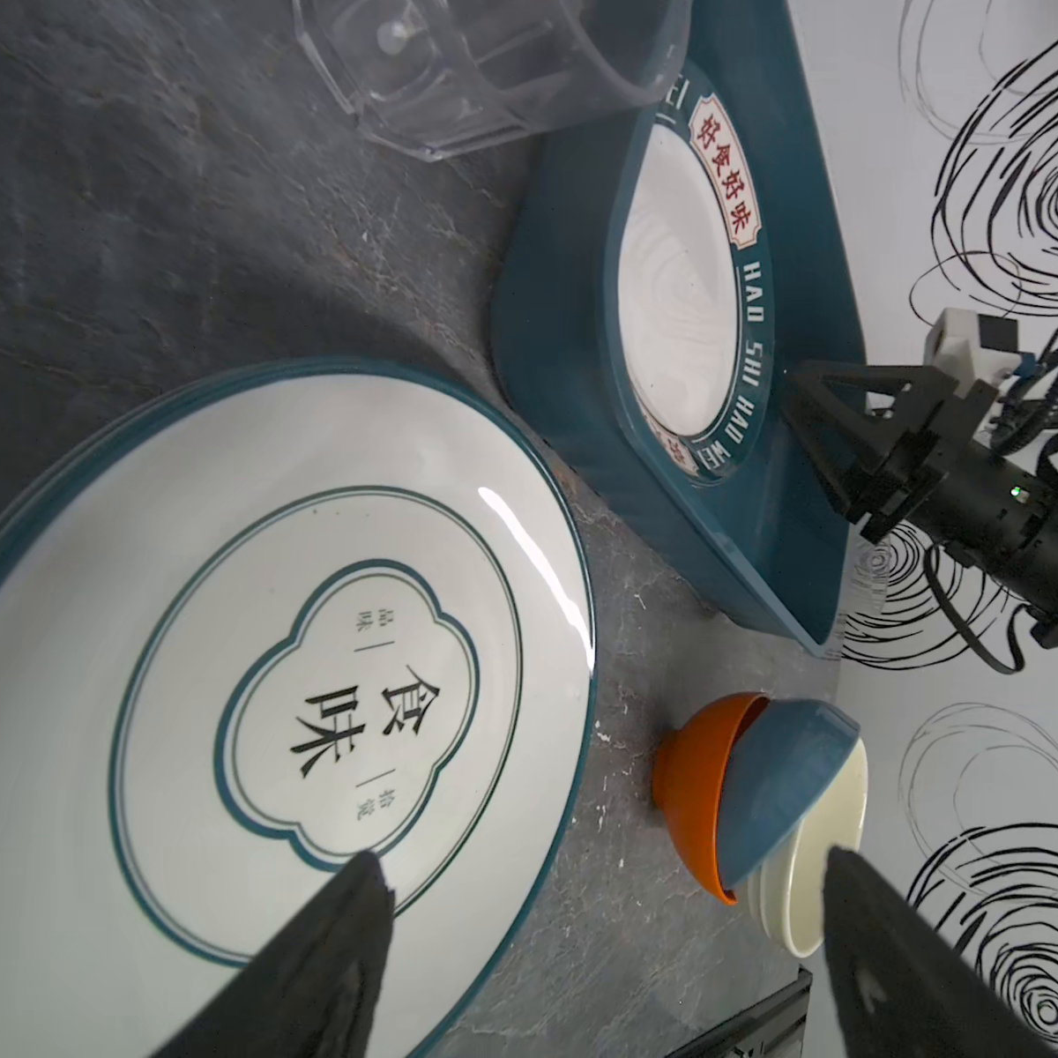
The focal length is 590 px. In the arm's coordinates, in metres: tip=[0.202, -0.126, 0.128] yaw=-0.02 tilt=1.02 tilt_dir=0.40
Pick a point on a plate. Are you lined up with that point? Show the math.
Plate: at (247, 663)
Going straight down, the gripper lands at: (245, 718)
Offset right in the picture ~ 0.002 m
Offset up in the picture ~ 0.013 m
Picture right, in the arm's axes = (cos(yaw), sin(yaw)) = (cos(-0.02), sin(-0.02)) = (1.000, -0.020)
Picture up, in the arm's axes = (-sin(yaw), cos(yaw)) = (0.020, 1.000)
Move = offset right * picture right + offset up * picture up = 0.002 * (1.000, -0.020) + 0.013 * (0.020, 1.000) = (0.002, 0.013) m
New position = tip + move = (0.202, -0.126) + (0.002, 0.013) = (0.204, -0.113) m
Length of the move = sqrt(0.002**2 + 0.013**2) = 0.013 m
Lined up (within 0.02 m)? 0.013 < 0.02, so yes
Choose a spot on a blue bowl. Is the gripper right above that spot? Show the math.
Blue bowl: at (793, 747)
Going straight down, the gripper lands at: (245, 718)
Offset right in the picture ~ 0.227 m
Offset up in the picture ~ -0.074 m
Picture right, in the arm's axes = (cos(yaw), sin(yaw)) = (cos(-0.02), sin(-0.02)) = (1.000, -0.020)
Picture up, in the arm's axes = (-sin(yaw), cos(yaw)) = (0.020, 1.000)
Move = offset right * picture right + offset up * picture up = 0.227 * (1.000, -0.020) + (-0.074) * (0.020, 1.000) = (0.226, -0.079) m
New position = tip + move = (0.202, -0.126) + (0.226, -0.079) = (0.428, -0.205) m
Length of the move = sqrt(0.226**2 + (-0.079)**2) = 0.239 m
Lined up (within 0.02 m)? 0.239 >= 0.02, so no
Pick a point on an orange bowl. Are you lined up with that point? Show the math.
Orange bowl: at (688, 777)
Going straight down, the gripper lands at: (245, 718)
Offset right in the picture ~ 0.217 m
Offset up in the picture ~ -0.101 m
Picture right, in the arm's axes = (cos(yaw), sin(yaw)) = (cos(-0.02), sin(-0.02)) = (1.000, -0.020)
Picture up, in the arm's axes = (-sin(yaw), cos(yaw)) = (0.020, 1.000)
Move = offset right * picture right + offset up * picture up = 0.217 * (1.000, -0.020) + (-0.101) * (0.020, 1.000) = (0.215, -0.105) m
New position = tip + move = (0.202, -0.126) + (0.215, -0.105) = (0.417, -0.231) m
Length of the move = sqrt(0.215**2 + (-0.105)**2) = 0.239 m
Lined up (within 0.02 m)? 0.239 >= 0.02, so no
